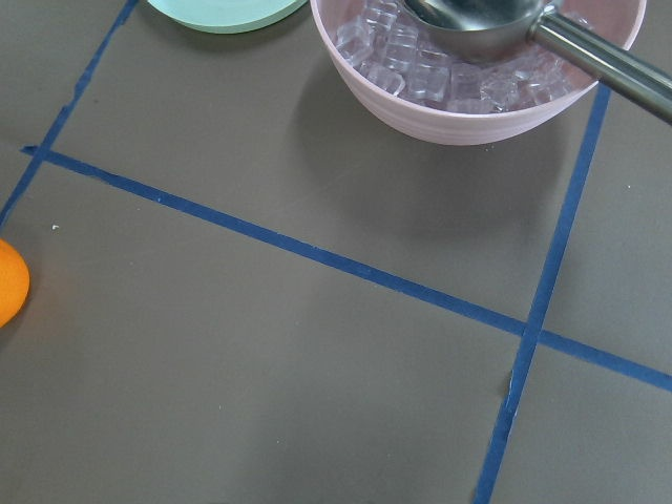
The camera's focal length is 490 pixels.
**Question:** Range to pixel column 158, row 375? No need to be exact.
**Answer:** Approx. 34 cm

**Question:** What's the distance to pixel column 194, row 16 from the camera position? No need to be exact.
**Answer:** Approx. 41 cm

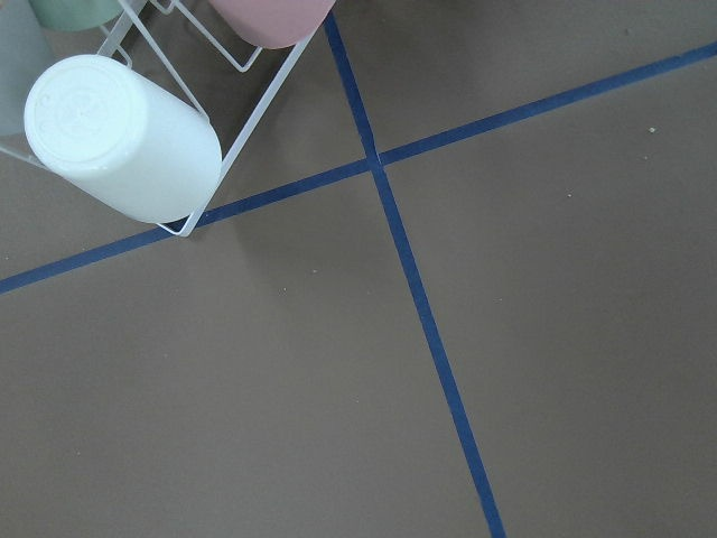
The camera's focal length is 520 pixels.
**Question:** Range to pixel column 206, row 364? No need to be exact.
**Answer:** Approx. 38 cm

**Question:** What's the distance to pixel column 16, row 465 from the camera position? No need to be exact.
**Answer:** Approx. 39 cm

